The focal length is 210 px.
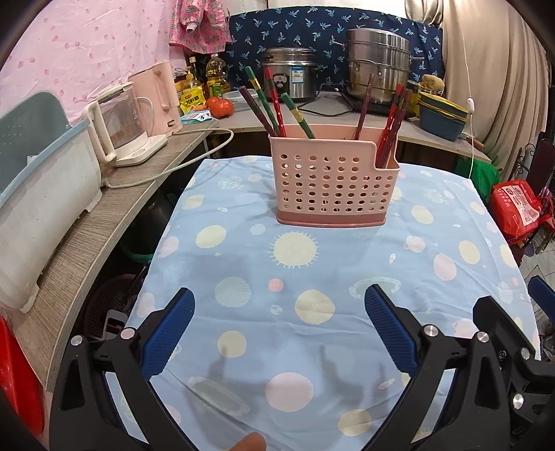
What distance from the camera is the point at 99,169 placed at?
32.6cm

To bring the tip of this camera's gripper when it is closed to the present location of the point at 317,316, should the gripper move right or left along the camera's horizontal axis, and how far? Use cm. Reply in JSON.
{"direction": "right", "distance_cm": 4.7}

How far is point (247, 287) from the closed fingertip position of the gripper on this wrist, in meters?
0.15

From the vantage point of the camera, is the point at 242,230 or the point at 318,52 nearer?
the point at 242,230

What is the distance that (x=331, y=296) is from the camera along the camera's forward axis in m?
0.25

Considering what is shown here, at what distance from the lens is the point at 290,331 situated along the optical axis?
221 millimetres

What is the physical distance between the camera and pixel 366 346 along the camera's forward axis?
0.20 m

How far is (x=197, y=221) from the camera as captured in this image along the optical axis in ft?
1.20

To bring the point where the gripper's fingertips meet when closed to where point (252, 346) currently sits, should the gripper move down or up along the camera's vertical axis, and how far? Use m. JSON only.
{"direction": "down", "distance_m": 0.100}

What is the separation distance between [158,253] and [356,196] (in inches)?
13.07

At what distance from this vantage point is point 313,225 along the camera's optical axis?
0.33 meters

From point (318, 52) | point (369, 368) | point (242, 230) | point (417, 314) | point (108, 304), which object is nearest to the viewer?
point (369, 368)

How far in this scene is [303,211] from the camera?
32.5 centimetres

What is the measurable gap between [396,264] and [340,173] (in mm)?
151

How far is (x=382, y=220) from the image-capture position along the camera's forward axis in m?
0.33

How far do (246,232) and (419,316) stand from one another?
28.4cm

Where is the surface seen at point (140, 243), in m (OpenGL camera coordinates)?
(-0.409, -0.054, -0.540)

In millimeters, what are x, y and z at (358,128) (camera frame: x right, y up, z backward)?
(118, 141, -273)

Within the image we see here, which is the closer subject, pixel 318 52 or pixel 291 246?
pixel 291 246

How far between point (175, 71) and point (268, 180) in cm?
89.4

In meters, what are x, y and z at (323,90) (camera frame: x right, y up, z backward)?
(0.258, 0.759, -1.007)

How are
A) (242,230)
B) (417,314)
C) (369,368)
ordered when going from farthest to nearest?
(242,230) → (417,314) → (369,368)

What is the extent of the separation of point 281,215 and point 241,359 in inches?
8.77

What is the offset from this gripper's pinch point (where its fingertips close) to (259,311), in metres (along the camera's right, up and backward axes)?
(-0.021, -0.069, -0.111)

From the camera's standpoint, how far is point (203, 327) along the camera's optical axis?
0.23 m

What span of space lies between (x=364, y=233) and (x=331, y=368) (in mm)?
207

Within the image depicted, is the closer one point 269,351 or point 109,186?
point 269,351
